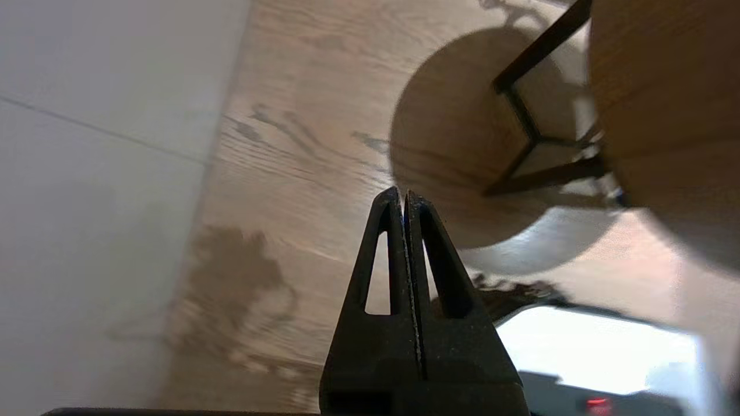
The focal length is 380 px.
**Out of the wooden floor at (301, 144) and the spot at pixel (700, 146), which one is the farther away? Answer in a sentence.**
From the camera's viewpoint, the farther of the wooden floor at (301, 144) and the spot at pixel (700, 146) is the wooden floor at (301, 144).

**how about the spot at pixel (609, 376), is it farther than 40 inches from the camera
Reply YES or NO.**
NO.

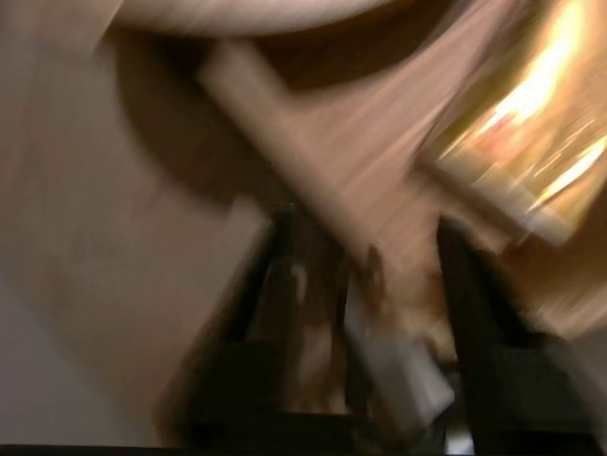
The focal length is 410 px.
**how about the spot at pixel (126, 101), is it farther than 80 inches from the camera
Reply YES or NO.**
NO.

